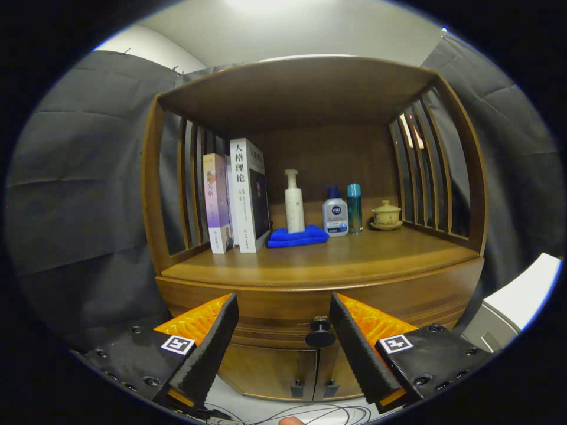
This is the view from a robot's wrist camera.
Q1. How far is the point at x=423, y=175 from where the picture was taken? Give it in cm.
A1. I'd say 37 centimetres.

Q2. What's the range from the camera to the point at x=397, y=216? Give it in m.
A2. Estimated at 0.44 metres.

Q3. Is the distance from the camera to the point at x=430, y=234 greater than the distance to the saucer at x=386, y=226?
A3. nope

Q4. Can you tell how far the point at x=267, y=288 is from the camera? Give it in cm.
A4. Maybe 23 centimetres.

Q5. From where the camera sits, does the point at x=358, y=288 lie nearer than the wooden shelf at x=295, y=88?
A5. yep

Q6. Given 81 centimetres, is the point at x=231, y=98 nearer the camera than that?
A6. yep

